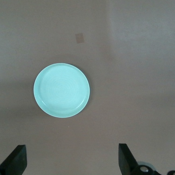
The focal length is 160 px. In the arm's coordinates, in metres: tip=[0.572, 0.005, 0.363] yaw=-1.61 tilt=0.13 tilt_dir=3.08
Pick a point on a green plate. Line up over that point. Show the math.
Green plate: at (61, 90)
Where the gripper would land: (80, 83)
Error right in the picture: about -0.063 m
Error up in the picture: about -0.022 m
Picture right, in the arm's axes = (cos(yaw), sin(yaw)) = (cos(-1.61), sin(-1.61)) = (-0.039, -0.999)
Picture up, in the arm's axes = (-sin(yaw), cos(yaw)) = (0.999, -0.039)
Move = error right * picture right + error up * picture up = -0.063 * (-0.039, -0.999) + (-0.022) * (0.999, -0.039) = (-0.020, 0.064) m
Goal = tip + move = (0.572, 0.005) + (-0.020, 0.064) = (0.552, 0.069) m
Length of the move = sqrt((-0.020)^2 + 0.064^2) = 0.067 m
Lined up before the move (within 0.02 m)? 0.067 >= 0.02, so no
